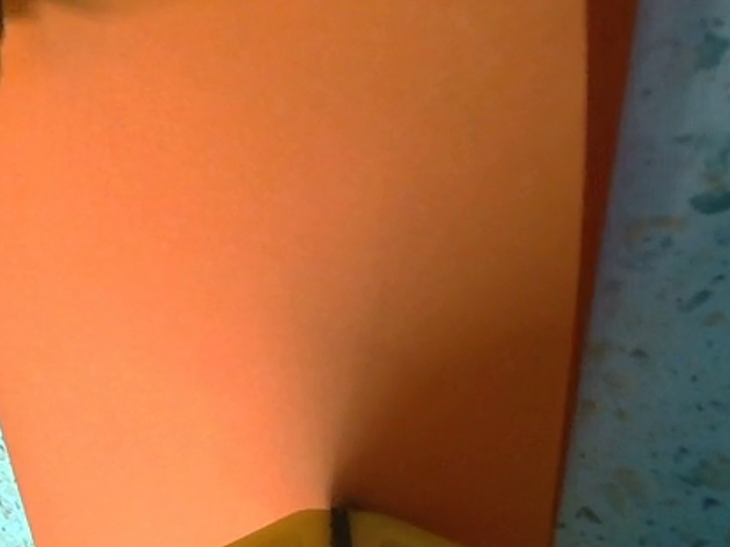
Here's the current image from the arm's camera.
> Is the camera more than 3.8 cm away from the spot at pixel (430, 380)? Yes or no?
Yes
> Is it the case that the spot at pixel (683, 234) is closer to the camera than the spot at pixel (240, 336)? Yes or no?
Yes
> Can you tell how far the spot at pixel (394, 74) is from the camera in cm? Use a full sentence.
The camera depth at the spot at pixel (394, 74) is 6.3 cm.
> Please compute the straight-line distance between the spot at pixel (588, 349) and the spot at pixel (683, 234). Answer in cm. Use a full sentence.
Measured in 3D, the distance from the spot at pixel (588, 349) to the spot at pixel (683, 234) is 1.4 cm.
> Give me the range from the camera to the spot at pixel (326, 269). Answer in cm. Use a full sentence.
From the viewpoint of this photo, the spot at pixel (326, 269) is 7.6 cm away.
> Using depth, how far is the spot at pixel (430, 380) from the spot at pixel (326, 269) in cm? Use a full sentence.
In the real scene, the spot at pixel (430, 380) and the spot at pixel (326, 269) are separated by 1.7 cm, point to point.
